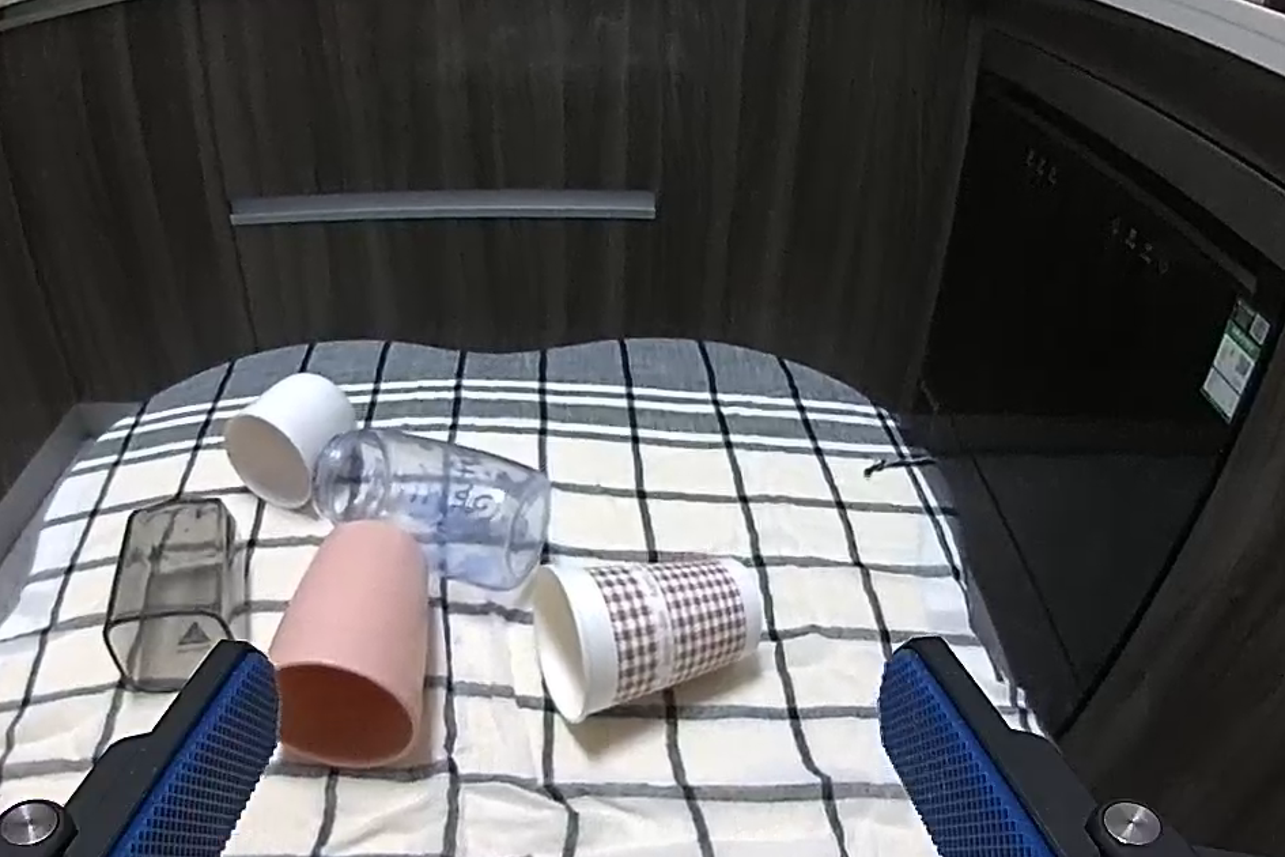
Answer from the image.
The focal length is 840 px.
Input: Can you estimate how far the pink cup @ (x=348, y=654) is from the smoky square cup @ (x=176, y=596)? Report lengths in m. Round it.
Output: 0.17
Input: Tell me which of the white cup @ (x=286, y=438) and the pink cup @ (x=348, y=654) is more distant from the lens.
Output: white cup
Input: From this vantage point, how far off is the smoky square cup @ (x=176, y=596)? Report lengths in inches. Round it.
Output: 17
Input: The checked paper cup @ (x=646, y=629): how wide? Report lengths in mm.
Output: 60
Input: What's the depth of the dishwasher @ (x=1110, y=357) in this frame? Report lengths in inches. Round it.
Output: 26
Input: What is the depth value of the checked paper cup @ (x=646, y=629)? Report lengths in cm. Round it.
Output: 35
